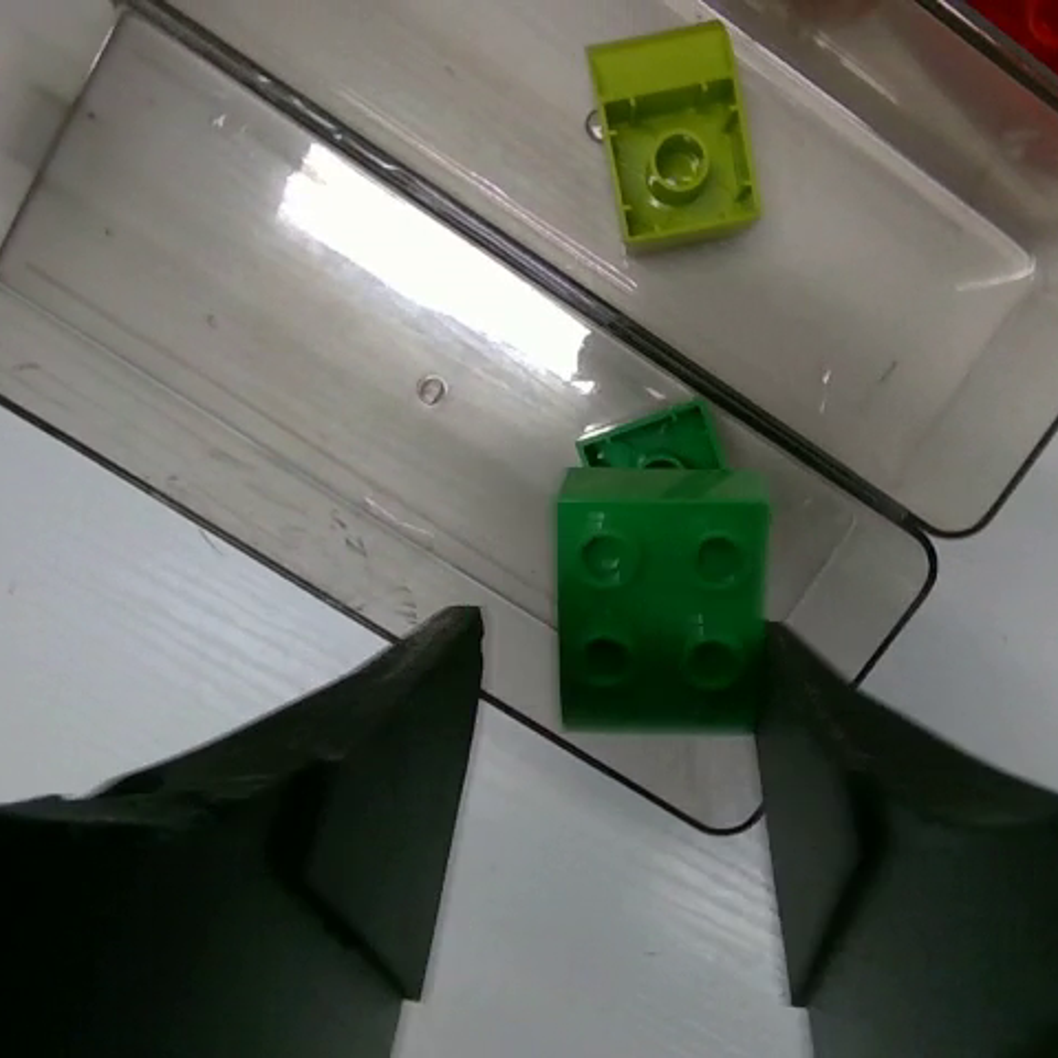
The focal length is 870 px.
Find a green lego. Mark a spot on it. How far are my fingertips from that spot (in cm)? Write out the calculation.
Where the fingertips would meet: pixel (610, 634), depth ≈ 14.9 cm
Green lego: pixel (668, 87), depth ≈ 18.8 cm
Ahead = object depth − fingertip depth = 18.8 − 14.9 = 3.9 cm
Right of the fingertips ≈ 1.1 cm
Down from the fingertips ≈ -11.5 cm
Total distance = √(ahead² + right² + down²) = √(3.9² + 1.1² + (-11.5)²) = 12.2 cm
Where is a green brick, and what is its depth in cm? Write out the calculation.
Location: (677, 439)
Edges: (596, 434), (715, 434)
Size in the image = 715 − 596 = 119 px
Real size ≈ 2.8 cm
Distance from the camera = focal length × real size / size in the image = 870 × 2.8 / 119 = 20.5 cm
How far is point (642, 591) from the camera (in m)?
0.136
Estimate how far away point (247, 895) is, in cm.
6.7
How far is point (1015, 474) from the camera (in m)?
0.168
